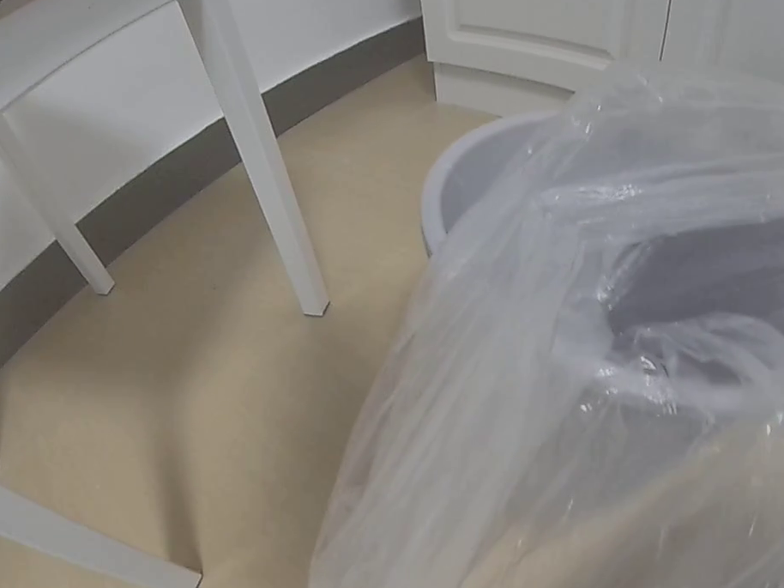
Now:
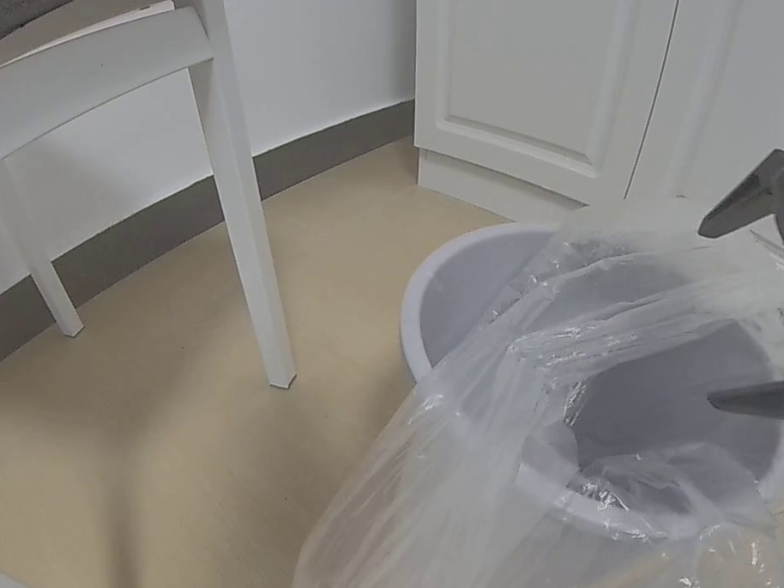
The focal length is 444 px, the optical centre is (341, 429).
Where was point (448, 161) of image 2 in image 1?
[465, 73]
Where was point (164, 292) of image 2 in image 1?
[190, 239]
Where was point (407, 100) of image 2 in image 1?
[414, 17]
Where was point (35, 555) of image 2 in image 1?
[91, 506]
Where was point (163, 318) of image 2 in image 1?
[192, 264]
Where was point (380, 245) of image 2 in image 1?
[403, 165]
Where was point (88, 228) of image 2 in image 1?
[106, 187]
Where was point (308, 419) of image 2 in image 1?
[345, 344]
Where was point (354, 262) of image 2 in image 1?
[378, 185]
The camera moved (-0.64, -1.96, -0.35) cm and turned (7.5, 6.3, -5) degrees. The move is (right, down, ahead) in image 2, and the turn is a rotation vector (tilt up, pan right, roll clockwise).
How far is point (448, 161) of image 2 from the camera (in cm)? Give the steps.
In image 1: (465, 73)
Lens distortion: too large to triangulate
Depth by eye ≈ 73.6 cm
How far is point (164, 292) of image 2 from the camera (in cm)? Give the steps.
In image 1: (190, 239)
Lens distortion: too large to triangulate
Depth by eye ≈ 66.0 cm
